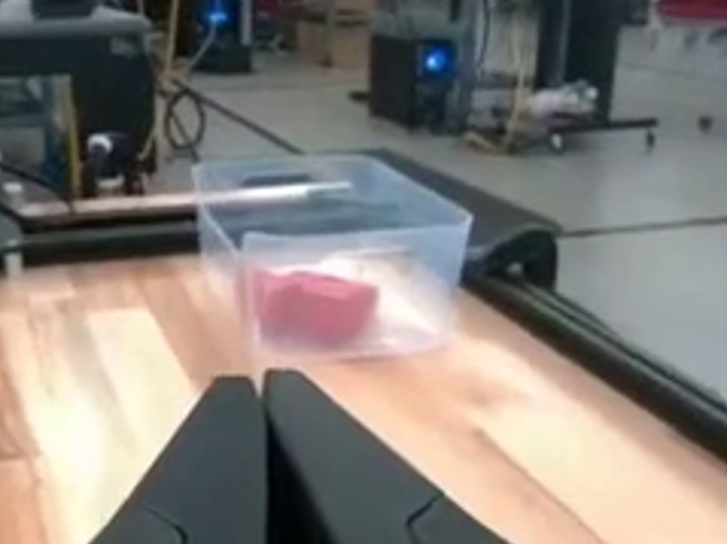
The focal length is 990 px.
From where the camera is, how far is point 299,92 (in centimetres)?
531.4

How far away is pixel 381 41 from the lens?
5.072m

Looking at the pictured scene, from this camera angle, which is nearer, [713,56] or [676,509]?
[676,509]

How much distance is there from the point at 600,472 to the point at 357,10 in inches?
194.71

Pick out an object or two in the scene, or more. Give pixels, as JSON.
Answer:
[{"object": "clear tray", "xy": [339, 217]}]

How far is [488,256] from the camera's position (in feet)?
2.352

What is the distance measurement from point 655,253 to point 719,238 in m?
0.347

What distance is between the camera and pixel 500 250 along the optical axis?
0.719 m

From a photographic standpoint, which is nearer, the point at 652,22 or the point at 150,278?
the point at 150,278

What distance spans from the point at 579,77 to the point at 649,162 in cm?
53.9

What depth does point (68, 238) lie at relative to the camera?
2.423 ft

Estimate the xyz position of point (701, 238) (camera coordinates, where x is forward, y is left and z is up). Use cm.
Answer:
(376.4, -114.7, 12.0)

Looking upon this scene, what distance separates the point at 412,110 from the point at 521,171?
0.773 meters

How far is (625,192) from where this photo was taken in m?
4.269

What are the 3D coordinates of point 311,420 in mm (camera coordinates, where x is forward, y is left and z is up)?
(94, 5, -14)

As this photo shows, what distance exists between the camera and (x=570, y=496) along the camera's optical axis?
0.477 m

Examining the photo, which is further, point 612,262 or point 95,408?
point 612,262

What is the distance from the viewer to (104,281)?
27.46 inches
